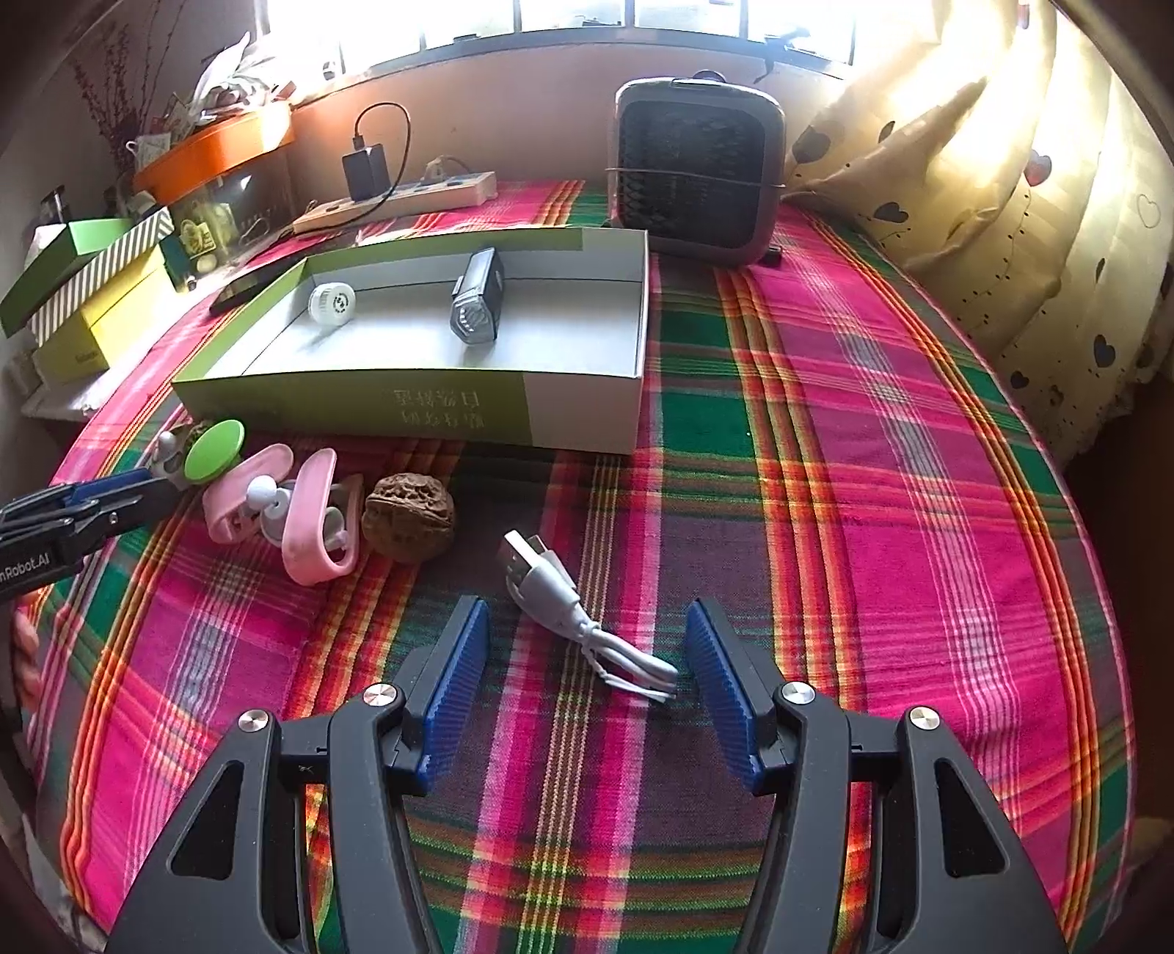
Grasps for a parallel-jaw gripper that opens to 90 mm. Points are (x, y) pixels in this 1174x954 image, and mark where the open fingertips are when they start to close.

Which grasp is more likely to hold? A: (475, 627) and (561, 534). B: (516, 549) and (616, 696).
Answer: A

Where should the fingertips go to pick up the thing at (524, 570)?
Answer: [[532, 676], [603, 564]]

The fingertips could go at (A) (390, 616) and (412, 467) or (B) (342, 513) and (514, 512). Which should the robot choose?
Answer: A

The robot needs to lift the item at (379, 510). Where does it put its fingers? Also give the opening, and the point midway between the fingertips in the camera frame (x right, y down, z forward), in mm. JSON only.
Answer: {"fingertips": [[409, 469], [426, 611]], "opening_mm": 58, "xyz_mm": [-54, 13, 139]}

